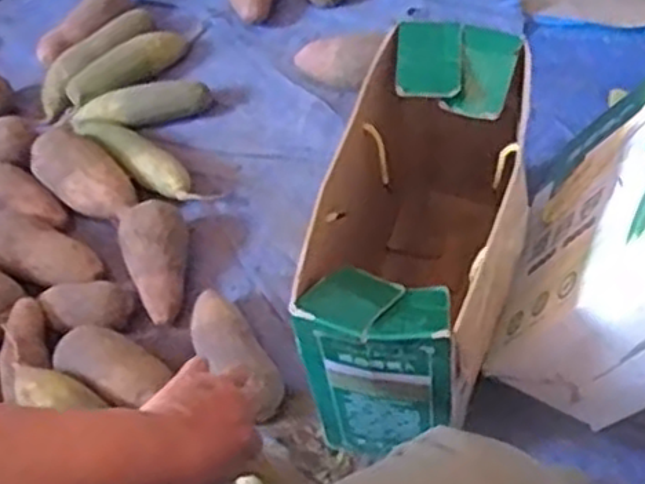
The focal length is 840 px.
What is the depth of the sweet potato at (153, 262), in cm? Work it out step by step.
Edge pixels: (135, 204), (175, 322)
Real span ≈ 14.4 cm
Span in the image = √((175 − 135)² + (322 − 204)²) = 125 px
Depth = focal length × real span / span in the image = 840 × 14.4 / 125 = 96.8 cm
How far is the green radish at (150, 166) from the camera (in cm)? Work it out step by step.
Edge pixels: (73, 123), (211, 199)
Real span ≈ 20.1 cm
Span in the image = √((211 − 73)² + (199 − 123)²) = 158 px
Depth = focal length × real span / span in the image = 840 × 20.1 / 158 = 106.9 cm
